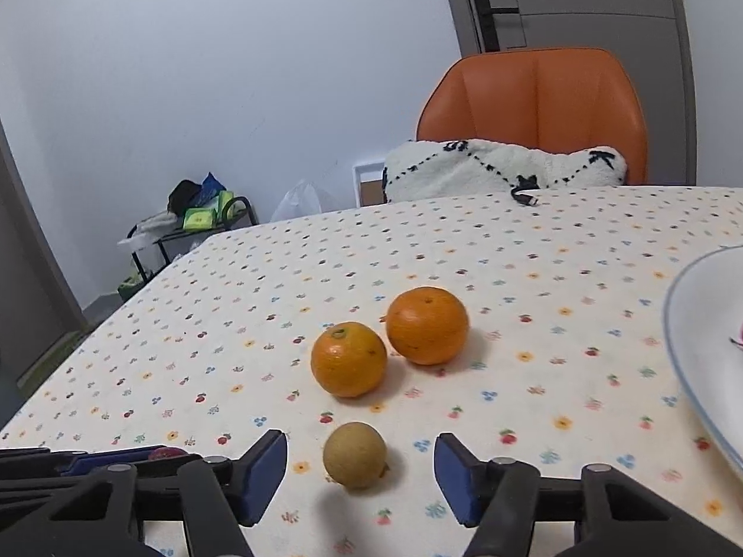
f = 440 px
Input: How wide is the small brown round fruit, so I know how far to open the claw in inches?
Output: 1.1 inches
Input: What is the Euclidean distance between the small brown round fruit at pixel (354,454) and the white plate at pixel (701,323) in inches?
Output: 7.0 inches
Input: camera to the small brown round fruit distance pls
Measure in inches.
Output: 6.7 inches
